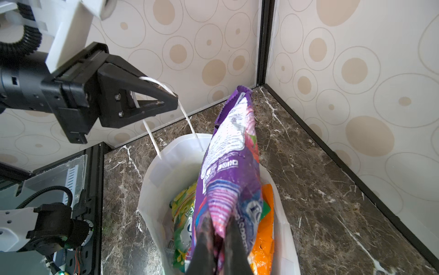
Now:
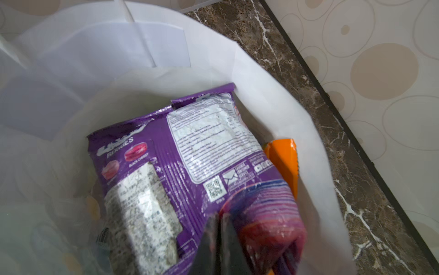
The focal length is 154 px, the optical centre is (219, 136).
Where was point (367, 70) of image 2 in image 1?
[357, 134]
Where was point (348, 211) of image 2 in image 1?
[376, 268]
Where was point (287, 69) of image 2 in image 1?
[294, 135]
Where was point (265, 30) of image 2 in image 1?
[273, 109]
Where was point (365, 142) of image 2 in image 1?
[382, 195]
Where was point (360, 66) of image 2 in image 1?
[351, 131]
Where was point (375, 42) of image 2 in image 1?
[354, 115]
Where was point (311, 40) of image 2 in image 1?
[310, 113]
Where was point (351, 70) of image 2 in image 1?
[345, 134]
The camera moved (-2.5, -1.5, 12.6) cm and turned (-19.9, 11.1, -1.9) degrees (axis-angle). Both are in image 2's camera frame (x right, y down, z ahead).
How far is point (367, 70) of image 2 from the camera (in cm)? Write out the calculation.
In image 1: (357, 134)
Lens distortion: small
Corrected for the turn = (357, 134) rotated by (19.9, -11.1, 1.9) degrees = (317, 86)
Parallax in x = 317 - 367 = -50 px
Pixels from centre = 317 - 219 = 98 px
Depth = (focal length * move right - pixels from centre * move ahead) / parallax = (154 * (-2.5) - 98 * 12.6) / (-50) = (-385 - 1234.8) / (-50) = -1619.8 / (-50) = 32.4 cm
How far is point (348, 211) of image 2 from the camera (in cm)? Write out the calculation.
In image 1: (376, 268)
Lens distortion: small, but non-square pixels can throw off triangulation
Depth ≈ 33.2 cm
